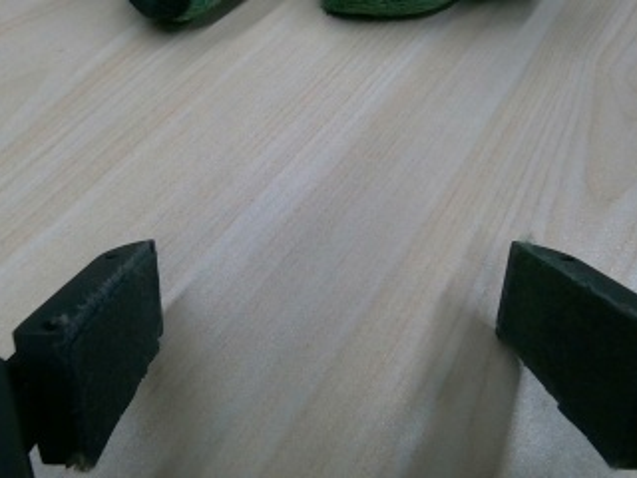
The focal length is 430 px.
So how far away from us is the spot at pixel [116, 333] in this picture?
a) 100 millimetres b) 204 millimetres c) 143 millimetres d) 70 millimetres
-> d)
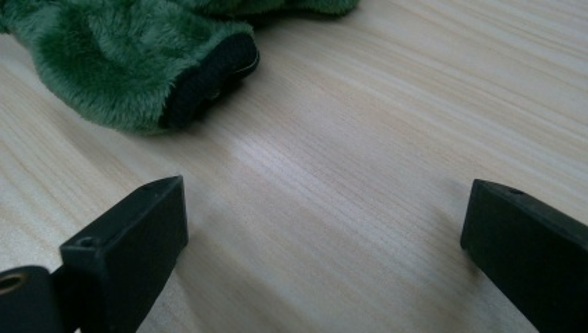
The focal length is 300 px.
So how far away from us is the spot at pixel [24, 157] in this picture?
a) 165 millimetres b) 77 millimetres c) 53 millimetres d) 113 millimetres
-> d)
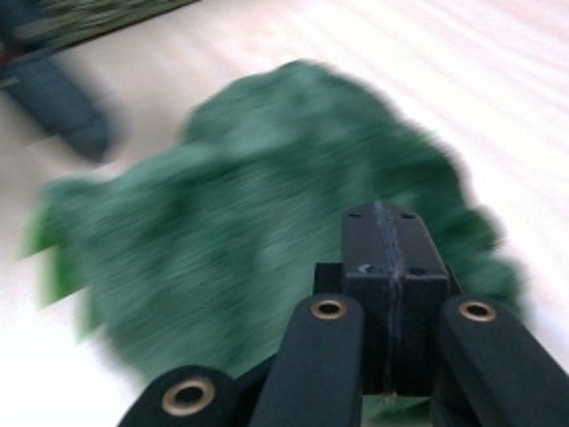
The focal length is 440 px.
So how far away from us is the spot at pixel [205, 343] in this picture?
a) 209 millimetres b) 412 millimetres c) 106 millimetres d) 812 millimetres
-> c)
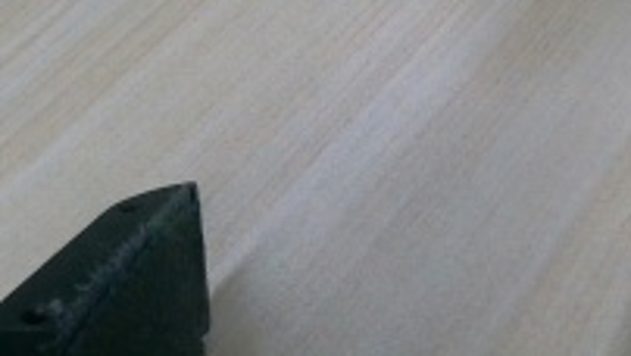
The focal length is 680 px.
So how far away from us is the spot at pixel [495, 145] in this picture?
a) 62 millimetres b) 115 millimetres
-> b)
